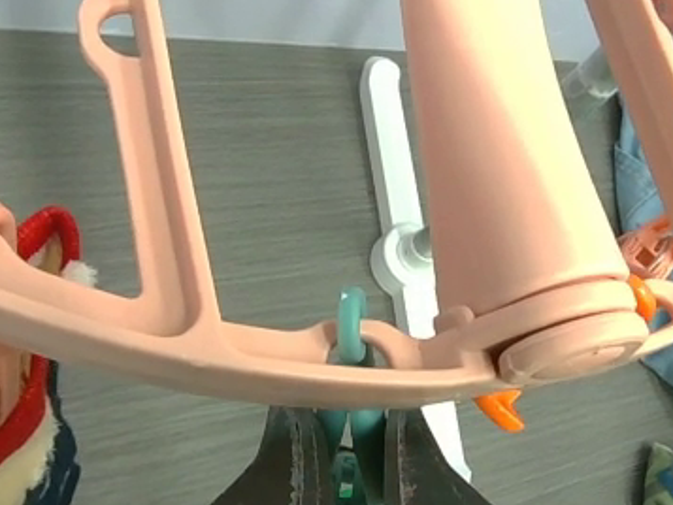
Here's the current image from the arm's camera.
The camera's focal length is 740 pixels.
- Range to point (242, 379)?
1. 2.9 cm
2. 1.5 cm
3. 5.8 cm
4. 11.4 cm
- 4.
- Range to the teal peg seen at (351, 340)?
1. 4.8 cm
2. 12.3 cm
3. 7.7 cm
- 2.
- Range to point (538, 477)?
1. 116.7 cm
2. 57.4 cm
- 2.
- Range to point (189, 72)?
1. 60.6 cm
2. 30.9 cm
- 1.
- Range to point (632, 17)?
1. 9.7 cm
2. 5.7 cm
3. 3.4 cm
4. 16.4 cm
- 4.
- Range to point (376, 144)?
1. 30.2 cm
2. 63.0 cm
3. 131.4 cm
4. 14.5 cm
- 2.
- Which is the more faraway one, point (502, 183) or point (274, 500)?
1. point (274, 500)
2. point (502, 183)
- 2.
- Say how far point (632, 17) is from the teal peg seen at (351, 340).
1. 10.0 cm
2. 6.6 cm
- 1.
